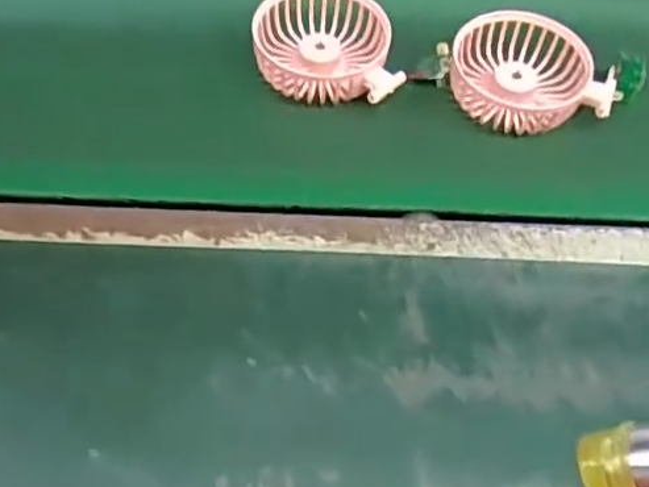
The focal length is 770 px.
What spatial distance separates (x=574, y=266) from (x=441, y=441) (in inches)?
5.05

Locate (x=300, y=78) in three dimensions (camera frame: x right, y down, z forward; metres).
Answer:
(-0.015, -0.105, 0.488)

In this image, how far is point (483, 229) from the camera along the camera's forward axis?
447mm

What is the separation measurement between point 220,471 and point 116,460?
50 millimetres

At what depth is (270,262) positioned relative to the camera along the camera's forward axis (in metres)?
0.418

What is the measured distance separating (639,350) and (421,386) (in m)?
0.118

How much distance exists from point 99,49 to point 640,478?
0.523 metres

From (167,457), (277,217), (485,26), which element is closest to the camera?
(167,457)

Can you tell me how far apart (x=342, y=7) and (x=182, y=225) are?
0.654ft

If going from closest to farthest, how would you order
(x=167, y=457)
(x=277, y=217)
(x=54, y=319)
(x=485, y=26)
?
(x=167, y=457) → (x=54, y=319) → (x=277, y=217) → (x=485, y=26)

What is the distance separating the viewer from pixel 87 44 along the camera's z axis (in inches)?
23.82

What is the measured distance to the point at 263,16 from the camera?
50.9 cm

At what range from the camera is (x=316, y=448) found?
1.204 ft

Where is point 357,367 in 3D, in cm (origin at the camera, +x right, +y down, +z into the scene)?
(1.7, 6.3, 39.2)

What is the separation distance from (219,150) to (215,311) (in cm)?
29.0

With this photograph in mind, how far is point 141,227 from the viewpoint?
0.433m

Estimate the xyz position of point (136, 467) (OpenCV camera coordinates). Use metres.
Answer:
(-0.088, 0.105, 0.361)

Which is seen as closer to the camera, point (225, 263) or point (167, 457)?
point (167, 457)

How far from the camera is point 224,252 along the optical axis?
16.76 inches

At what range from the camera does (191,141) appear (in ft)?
2.174

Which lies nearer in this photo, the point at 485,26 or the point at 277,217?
the point at 277,217

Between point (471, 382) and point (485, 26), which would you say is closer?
point (471, 382)

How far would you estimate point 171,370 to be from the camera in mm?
388
